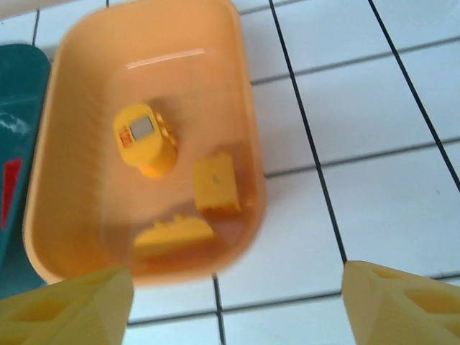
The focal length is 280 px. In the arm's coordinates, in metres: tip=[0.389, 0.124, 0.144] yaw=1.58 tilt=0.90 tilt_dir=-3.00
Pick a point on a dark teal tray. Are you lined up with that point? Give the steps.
Dark teal tray: at (24, 66)
Going straight down, the gripper lands at: (263, 292)
Error right in the picture ≈ -0.218 m
Error up in the picture ≈ 0.206 m
Picture right, in the arm's axes = (cos(yaw), sin(yaw)) = (cos(1.58), sin(1.58)) = (-0.009, 1.000)
Picture up, in the arm's axes = (-sin(yaw), cos(yaw)) = (-1.000, -0.009)
Move = error right · picture right + error up · picture up = -0.218 · (-0.009, 1.000) + 0.206 · (-1.000, -0.009) = (-0.204, -0.220) m
Goal = tip + move = (0.389, 0.124) + (-0.204, -0.220) = (0.185, -0.096) m
Length of the move = √((-0.204)² + (-0.220)²) = 0.300 m
Lined up (within 0.02 m)? 0.300 ≥ 0.02, so no
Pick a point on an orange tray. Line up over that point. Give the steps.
Orange tray: at (171, 55)
Going straight down, the gripper lands at: (263, 292)
Error right in the picture ≈ -0.082 m
Error up in the picture ≈ 0.232 m
Picture right, in the arm's axes = (cos(yaw), sin(yaw)) = (cos(1.58), sin(1.58)) = (-0.009, 1.000)
Picture up, in the arm's axes = (-sin(yaw), cos(yaw)) = (-1.000, -0.009)
Move = error right · picture right + error up · picture up = -0.082 · (-0.009, 1.000) + 0.232 · (-1.000, -0.009) = (-0.231, -0.084) m
Goal = tip + move = (0.389, 0.124) + (-0.231, -0.084) = (0.158, 0.040) m
Length of the move = √((-0.231)² + (-0.084)²) = 0.246 m
Lined up already (within 0.02 m)? 0.246 ≥ 0.02, so no
